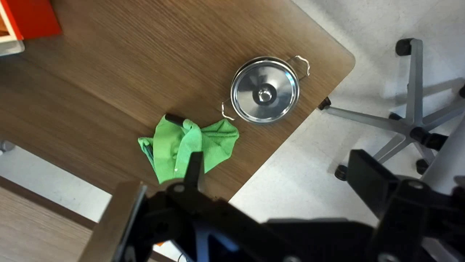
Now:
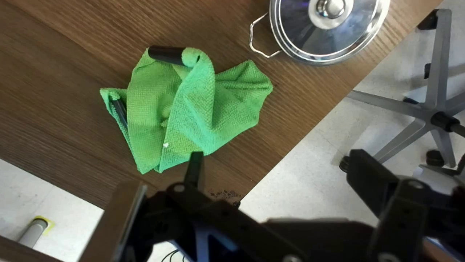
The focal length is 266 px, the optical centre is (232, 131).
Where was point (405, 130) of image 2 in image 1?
[391, 142]
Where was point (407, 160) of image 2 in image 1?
[399, 168]
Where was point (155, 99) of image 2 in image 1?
[169, 143]
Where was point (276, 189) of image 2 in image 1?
[278, 195]
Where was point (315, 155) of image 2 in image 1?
[313, 164]
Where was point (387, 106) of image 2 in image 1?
[371, 122]
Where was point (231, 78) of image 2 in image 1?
[214, 130]
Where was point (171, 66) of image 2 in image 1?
[178, 125]
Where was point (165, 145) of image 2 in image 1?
[175, 169]
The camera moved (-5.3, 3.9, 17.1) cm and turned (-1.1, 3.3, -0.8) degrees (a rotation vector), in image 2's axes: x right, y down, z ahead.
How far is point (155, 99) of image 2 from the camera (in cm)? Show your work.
In image 1: (169, 143)
Lens distortion: small
Without the rotation = (169, 143) rotated by (1.1, -3.3, 0.8) degrees = (152, 137)
Parallax in y = 137 − 99 = 38 px
Pixels from centre = 137 − 131 = 6 px
Depth = (focal length × move down − pixels from centre × move ahead) / parallax = (266 × 3.9 − 6 × 17.1) / 38 = (1037.4 − 102.6) / 38 = 934.8 / 38 = 24.6 cm
